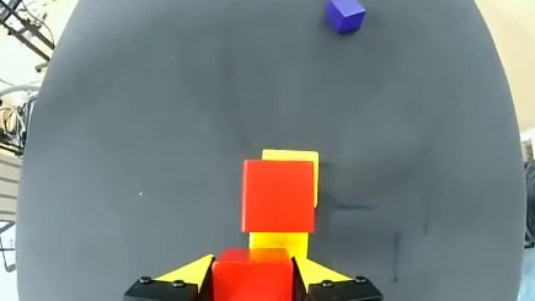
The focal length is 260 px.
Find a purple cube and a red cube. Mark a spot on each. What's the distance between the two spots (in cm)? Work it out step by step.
Purple cube: pixel (346, 12), depth ≈ 22.4 cm
Red cube: pixel (281, 197), depth ≈ 10.6 cm
Gap in the image plane ≈ 18.6 cm
Depth gap = 22.4 - 10.6 = 11.8 cm
Straight-line distance = √(gap in the image plane² + depth gap²) = √(18.6² + 11.8²) = 22.0 cm
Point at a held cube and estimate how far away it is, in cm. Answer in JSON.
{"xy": [251, 294], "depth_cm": 8.9}
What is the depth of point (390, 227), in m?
0.210
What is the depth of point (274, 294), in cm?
8.9
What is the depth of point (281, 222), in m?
0.104
